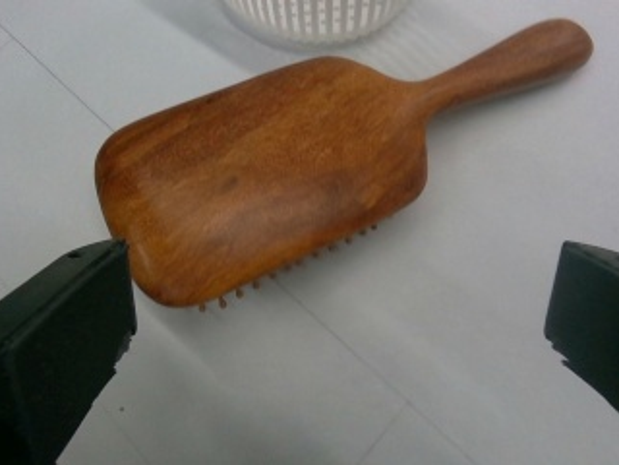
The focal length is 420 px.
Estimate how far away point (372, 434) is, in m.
0.171
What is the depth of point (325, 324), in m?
0.187
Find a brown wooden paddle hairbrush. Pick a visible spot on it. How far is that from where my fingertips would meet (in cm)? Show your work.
Where the fingertips would meet: at (332, 256), depth ≈ 11.2 cm
Brown wooden paddle hairbrush: at (277, 183), depth ≈ 15.8 cm
Ahead = object depth - fingertip depth = 15.8 - 11.2 = 4.6 cm
Right of the fingertips ≈ -1.7 cm
Down from the fingertips ≈ -2.5 cm
Total distance = √(ahead² + right² + down²) = √(4.6² + (-1.7)² + (-2.5)²) = 5.5 cm
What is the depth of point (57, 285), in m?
0.071
